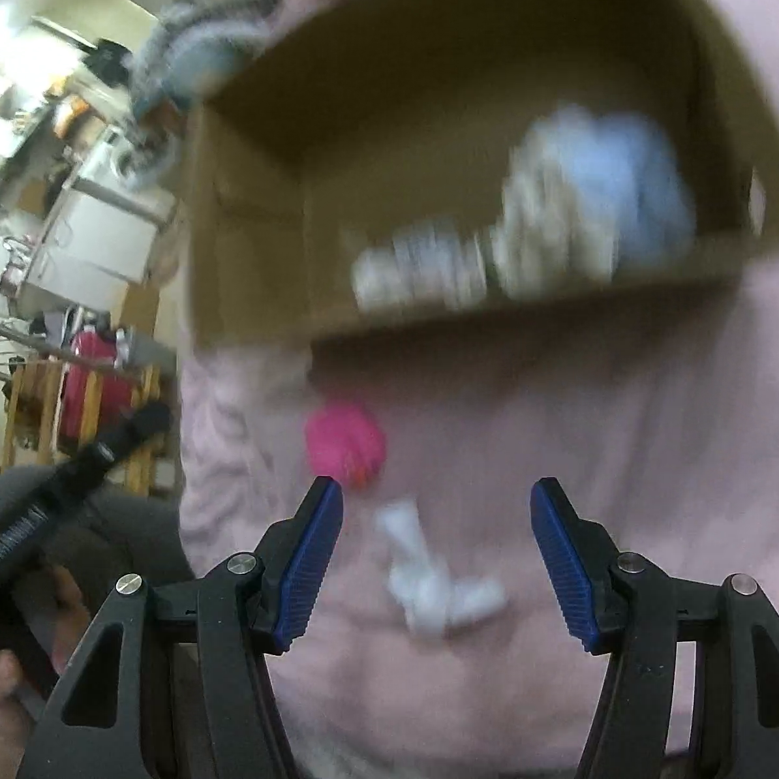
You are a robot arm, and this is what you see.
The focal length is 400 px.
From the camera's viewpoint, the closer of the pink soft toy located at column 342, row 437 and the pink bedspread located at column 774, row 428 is the pink bedspread.
